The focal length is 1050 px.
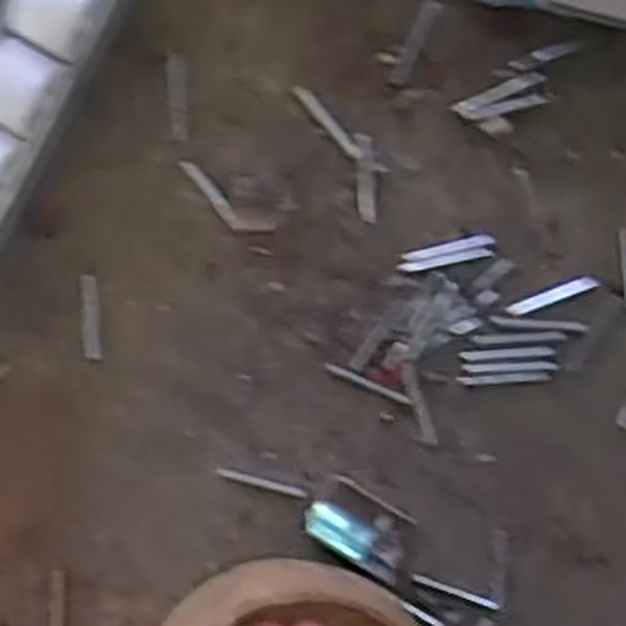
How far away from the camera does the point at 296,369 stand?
0.47 metres

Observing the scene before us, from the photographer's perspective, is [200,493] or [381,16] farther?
[200,493]

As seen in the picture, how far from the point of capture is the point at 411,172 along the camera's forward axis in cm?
44.7

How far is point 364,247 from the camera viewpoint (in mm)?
455

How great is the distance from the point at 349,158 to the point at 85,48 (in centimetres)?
11.9

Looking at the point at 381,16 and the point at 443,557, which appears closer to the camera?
the point at 381,16

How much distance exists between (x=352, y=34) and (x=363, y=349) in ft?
0.44

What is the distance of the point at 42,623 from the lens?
0.49 metres

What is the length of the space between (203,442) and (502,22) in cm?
22.4

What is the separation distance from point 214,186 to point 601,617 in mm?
256

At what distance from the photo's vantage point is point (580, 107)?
1.435 feet

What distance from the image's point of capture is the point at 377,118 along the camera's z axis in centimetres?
44.2

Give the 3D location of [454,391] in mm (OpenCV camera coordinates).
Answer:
(61, 33, 463)

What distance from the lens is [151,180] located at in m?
0.45

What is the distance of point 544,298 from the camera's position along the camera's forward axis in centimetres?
45.3

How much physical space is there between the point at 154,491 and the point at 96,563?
4.3 centimetres

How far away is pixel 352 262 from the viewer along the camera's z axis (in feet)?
1.50

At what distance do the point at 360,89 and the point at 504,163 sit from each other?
69mm

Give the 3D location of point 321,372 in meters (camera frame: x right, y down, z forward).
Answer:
(0.004, 0.026, 0.465)

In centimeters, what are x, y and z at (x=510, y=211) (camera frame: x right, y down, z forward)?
(8.4, -4.3, 44.9)
